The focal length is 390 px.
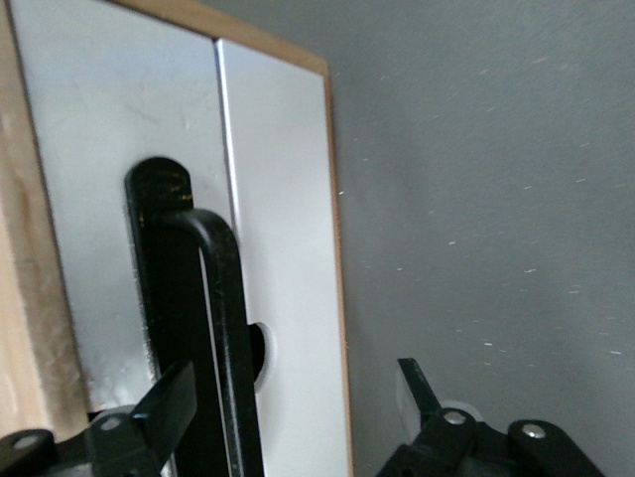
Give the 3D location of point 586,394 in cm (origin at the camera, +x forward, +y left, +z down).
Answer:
(23.5, -16.5, 9.3)

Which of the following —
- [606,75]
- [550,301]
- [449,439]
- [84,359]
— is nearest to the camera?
[449,439]

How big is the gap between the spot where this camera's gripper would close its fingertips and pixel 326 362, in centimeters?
12.1

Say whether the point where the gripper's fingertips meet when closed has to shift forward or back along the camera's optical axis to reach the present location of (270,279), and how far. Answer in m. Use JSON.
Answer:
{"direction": "forward", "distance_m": 0.050}

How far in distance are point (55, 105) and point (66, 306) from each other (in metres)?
0.064

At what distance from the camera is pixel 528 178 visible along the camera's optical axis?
228 millimetres

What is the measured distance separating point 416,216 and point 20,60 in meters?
0.220

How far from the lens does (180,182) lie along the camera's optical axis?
160 millimetres

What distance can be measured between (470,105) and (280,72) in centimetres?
11.8

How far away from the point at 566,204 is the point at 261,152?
17.7 centimetres

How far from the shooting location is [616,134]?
0.671ft

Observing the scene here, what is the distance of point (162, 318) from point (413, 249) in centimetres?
17.6

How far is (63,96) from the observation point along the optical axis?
0.120 meters

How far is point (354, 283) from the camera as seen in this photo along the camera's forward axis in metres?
0.298

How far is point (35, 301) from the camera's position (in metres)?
0.116

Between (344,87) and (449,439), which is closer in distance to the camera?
(449,439)

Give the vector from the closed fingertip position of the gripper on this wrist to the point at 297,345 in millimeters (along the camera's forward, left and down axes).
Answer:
(79, 5, 3)

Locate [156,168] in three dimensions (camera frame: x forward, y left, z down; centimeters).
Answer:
(15.0, 6.5, -2.9)

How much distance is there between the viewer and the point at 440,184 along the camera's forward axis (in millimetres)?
254

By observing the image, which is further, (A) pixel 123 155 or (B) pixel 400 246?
(B) pixel 400 246

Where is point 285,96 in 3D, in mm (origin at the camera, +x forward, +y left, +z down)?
(228, 21, -87)

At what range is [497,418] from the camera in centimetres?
26.5

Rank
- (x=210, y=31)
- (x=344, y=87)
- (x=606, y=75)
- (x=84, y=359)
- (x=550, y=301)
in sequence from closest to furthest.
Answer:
(x=84, y=359)
(x=210, y=31)
(x=606, y=75)
(x=550, y=301)
(x=344, y=87)

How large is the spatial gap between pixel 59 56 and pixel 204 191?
7.1 centimetres

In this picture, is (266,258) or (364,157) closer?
(266,258)

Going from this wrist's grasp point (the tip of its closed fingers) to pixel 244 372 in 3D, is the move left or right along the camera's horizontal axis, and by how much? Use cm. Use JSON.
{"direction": "left", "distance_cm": 2.0}

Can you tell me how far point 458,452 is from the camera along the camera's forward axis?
9.3 cm
